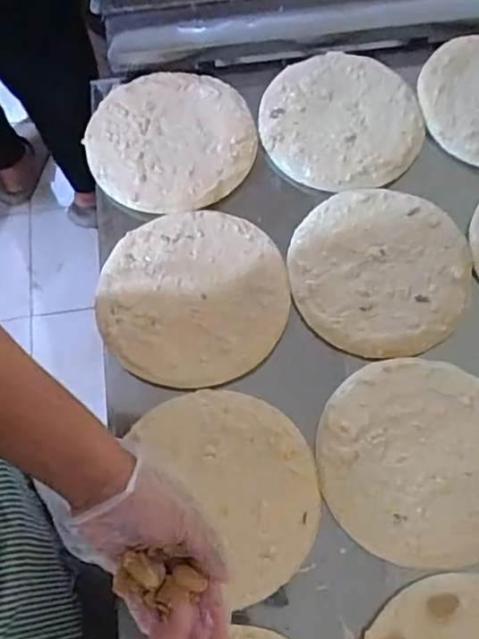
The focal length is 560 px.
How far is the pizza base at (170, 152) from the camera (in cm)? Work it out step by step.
Edges: (82, 143), (258, 143)
Physical span ~ 21.2 cm
Span in pixels = 258 - 82 = 176 px
Depth = focal length * physical span / span in pixels = 560 * 21.2 / 176 = 67.5 cm
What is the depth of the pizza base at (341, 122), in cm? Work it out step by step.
Edges: (257, 124), (424, 125)
Physical span ~ 20.7 cm
Span in pixels = sqrt((424 - 257)**2 + (125 - 124)**2) = 167 px
Depth = focal length * physical span / span in pixels = 560 * 20.7 / 167 = 69.4 cm
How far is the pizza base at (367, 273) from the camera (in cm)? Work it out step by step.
Edges: (288, 273), (471, 273)
Physical span ~ 20.4 cm
Span in pixels = 471 - 288 = 183 px
Depth = focal length * physical span / span in pixels = 560 * 20.4 / 183 = 62.4 cm
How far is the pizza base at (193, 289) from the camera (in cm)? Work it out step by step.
Edges: (94, 301), (291, 301)
Physical span ~ 21.5 cm
Span in pixels = 291 - 94 = 197 px
Depth = focal length * physical span / span in pixels = 560 * 21.5 / 197 = 61.1 cm
